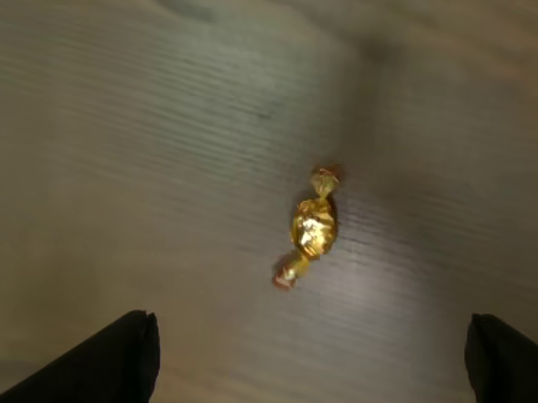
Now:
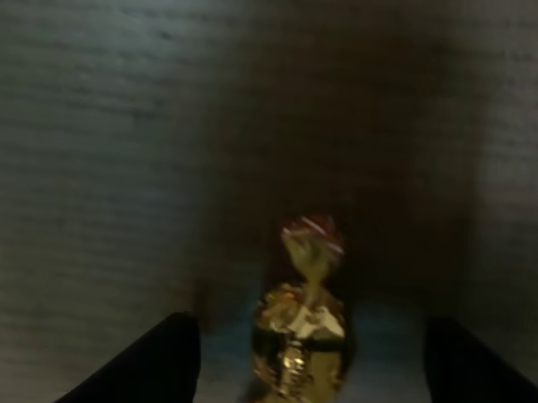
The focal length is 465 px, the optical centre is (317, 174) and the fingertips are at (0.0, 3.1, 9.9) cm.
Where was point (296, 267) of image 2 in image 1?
[317, 187]
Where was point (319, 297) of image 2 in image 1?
[325, 201]
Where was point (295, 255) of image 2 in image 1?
[318, 182]
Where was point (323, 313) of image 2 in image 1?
[326, 207]
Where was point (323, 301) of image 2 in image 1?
[327, 203]
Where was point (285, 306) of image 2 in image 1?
[306, 210]
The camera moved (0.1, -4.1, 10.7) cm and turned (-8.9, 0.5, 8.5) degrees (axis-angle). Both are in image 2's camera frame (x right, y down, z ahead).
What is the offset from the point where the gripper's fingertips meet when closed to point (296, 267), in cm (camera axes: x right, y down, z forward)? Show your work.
Match in image 1: (317, 187)
Lens distortion: small
Corrected for the turn = (317, 187) rotated by (8.9, -0.5, -8.5) degrees = (309, 115)
Disparity in y = 115 - 267 = -152 px
Pixels from centre = 115 - 174 = -59 px
Depth = (focal length * move down - pixels from centre * move ahead) / disparity = (465 * (-4.1) - (-59) * 10.7) / (-152) = (-1906.5 - (-631.3)) / (-152) = -1275.2 / (-152) = 8.4 cm
Right of the camera = (x - centre x) * depth / focal length = (296 - 317) * 8.4 / 465 = -0.4 cm
Down from the camera = (y - centre y) * depth / focal length = (267 - 174) * 8.4 / 465 = 1.7 cm
From the fingertips = (right, down, depth) - fingertips = (-0.4, 1.7, 8.4) - (0.0, 3.1, 9.9) = (-0.4, -1.4, -1.5) cm
Between the fingers? no
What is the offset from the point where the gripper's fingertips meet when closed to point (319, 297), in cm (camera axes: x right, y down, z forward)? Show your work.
Match in image 1: (325, 201)
Lens distortion: small
Corrected for the turn = (325, 201) rotated by (8.9, -0.5, -8.5) degrees = (320, 128)
Disparity in y = 128 - 297 = -169 px
Pixels from centre = 128 - 174 = -46 px
Depth = (focal length * move down - pixels from centre * move ahead) / disparity = (465 * (-4.1) - (-46) * 10.7) / (-169) = (-1906.5 - (-492.2)) / (-169) = -1414.3 / (-169) = 8.4 cm
Right of the camera = (x - centre x) * depth / focal length = (319 - 317) * 8.4 / 465 = 0.0 cm
Down from the camera = (y - centre y) * depth / focal length = (297 - 174) * 8.4 / 465 = 2.2 cm
From the fingertips = (right, down, depth) - fingertips = (0.0, 2.2, 8.4) - (0.0, 3.1, 9.9) = (0.0, -0.9, -1.5) cm
Between the fingers? maybe
